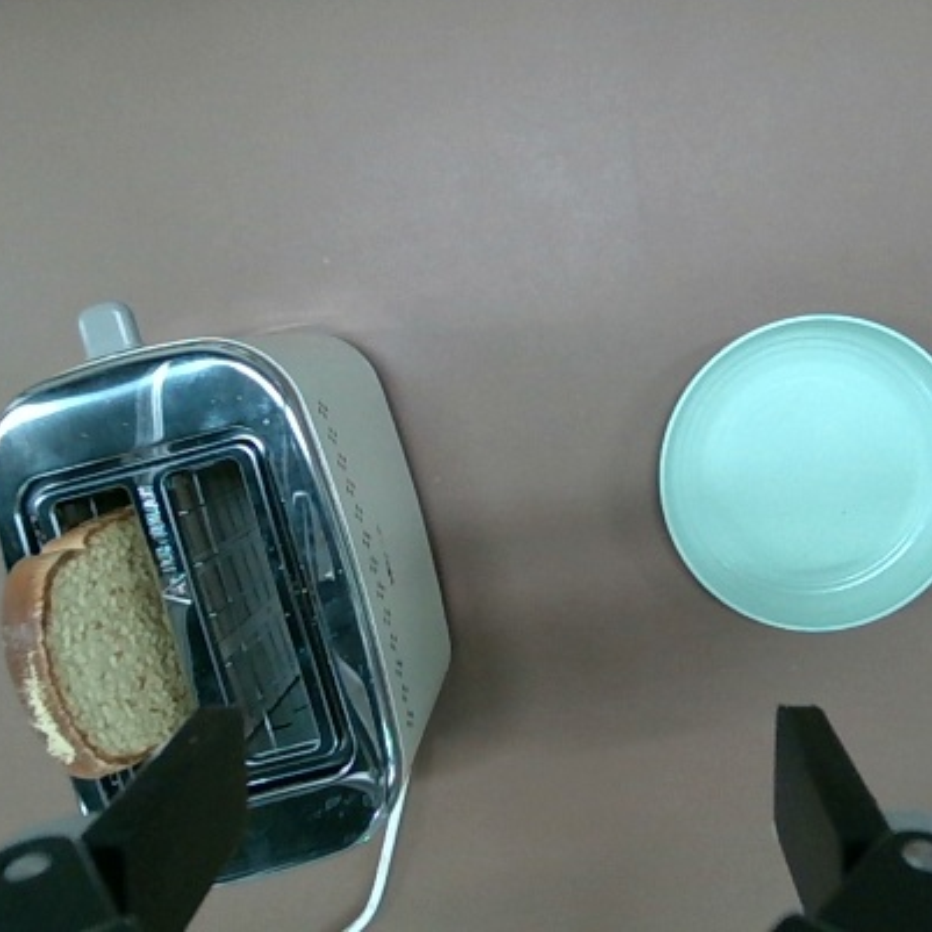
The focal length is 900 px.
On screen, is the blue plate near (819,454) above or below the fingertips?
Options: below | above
above
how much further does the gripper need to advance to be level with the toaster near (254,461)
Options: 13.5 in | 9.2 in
9.2 in
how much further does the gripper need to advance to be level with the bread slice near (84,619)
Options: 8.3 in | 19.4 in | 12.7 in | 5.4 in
8.3 in
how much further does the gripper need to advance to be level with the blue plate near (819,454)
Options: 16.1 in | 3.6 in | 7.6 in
16.1 in
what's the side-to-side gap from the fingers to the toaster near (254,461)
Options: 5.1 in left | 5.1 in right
5.1 in left
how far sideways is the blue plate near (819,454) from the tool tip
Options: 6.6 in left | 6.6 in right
6.6 in right
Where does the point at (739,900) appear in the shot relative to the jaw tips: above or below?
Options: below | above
below
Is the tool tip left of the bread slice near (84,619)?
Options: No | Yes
No
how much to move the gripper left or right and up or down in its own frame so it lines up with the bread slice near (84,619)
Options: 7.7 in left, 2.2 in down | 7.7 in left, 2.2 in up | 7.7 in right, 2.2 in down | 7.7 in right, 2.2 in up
7.7 in left, 2.2 in down
